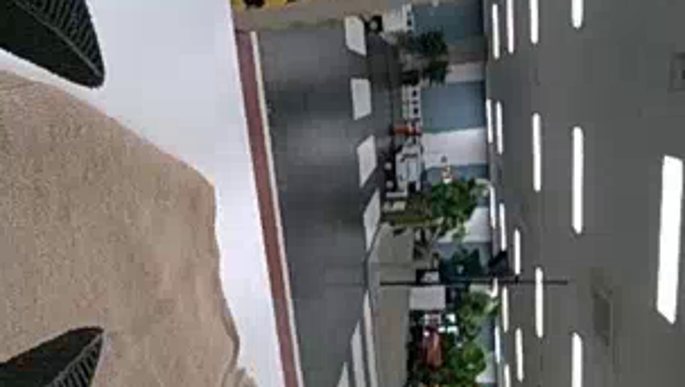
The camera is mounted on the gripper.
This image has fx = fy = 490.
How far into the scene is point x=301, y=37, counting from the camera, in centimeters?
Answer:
418.2
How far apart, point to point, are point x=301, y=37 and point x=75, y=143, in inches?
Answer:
162.3
